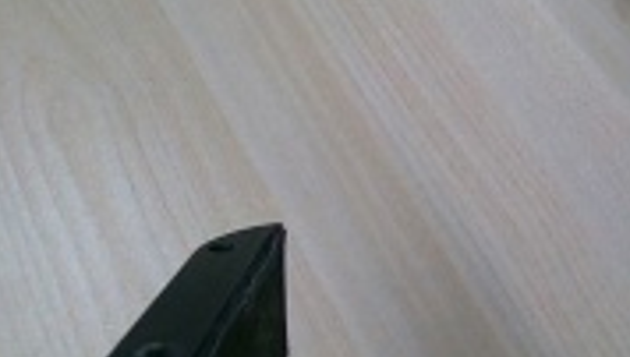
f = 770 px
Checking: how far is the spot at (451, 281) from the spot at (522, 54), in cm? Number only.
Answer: 6.0
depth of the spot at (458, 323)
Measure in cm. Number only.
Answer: 16.7
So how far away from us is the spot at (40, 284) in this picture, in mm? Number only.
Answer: 191
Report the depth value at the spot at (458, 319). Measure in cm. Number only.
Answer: 16.7
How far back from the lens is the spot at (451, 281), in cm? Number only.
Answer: 17.0
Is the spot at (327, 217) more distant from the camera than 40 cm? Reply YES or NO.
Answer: NO
